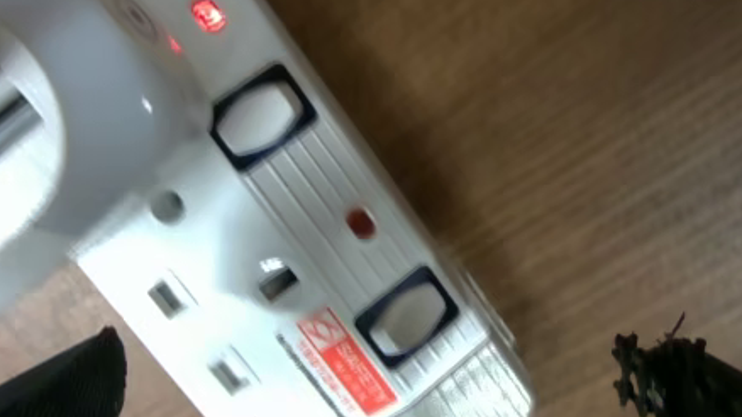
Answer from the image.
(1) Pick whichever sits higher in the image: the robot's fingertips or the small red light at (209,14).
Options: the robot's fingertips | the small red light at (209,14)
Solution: the small red light at (209,14)
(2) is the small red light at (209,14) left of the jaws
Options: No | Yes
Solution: Yes
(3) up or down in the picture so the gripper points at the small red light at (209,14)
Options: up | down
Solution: up
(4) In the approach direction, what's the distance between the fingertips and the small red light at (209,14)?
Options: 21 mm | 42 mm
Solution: 42 mm
